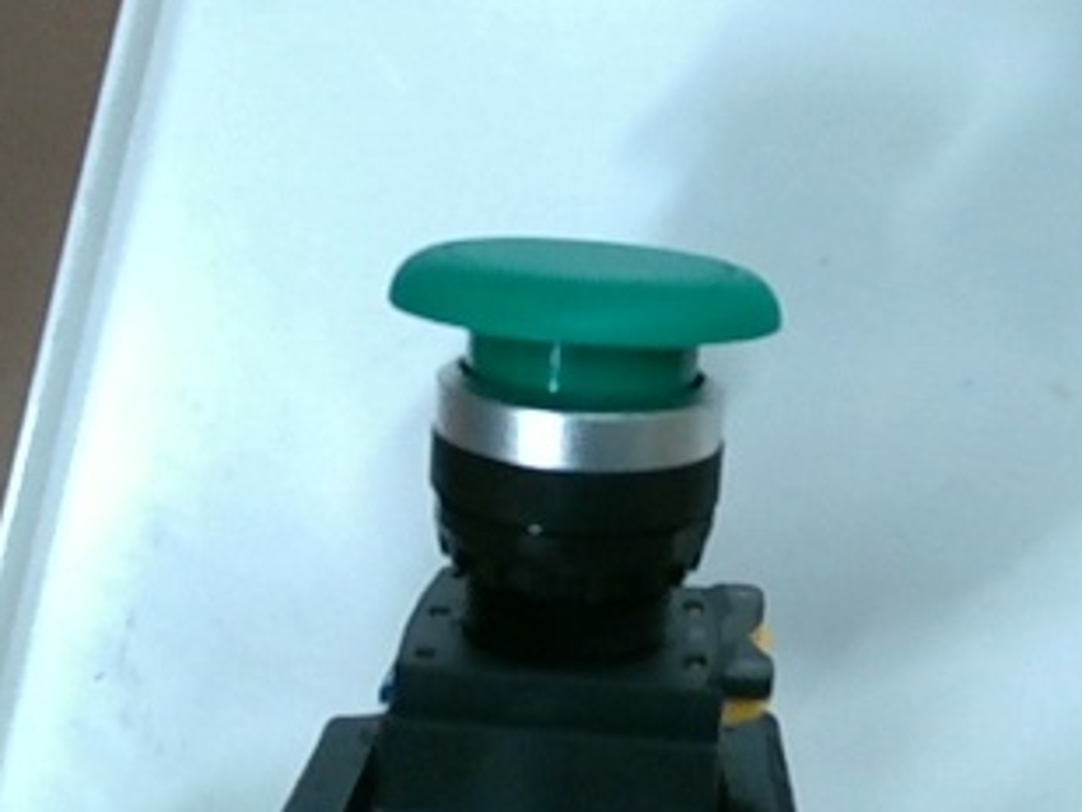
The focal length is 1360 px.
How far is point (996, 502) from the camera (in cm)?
25.8
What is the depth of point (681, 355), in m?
0.140
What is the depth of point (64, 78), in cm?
25.9
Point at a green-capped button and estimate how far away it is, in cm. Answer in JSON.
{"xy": [586, 327], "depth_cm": 13.1}
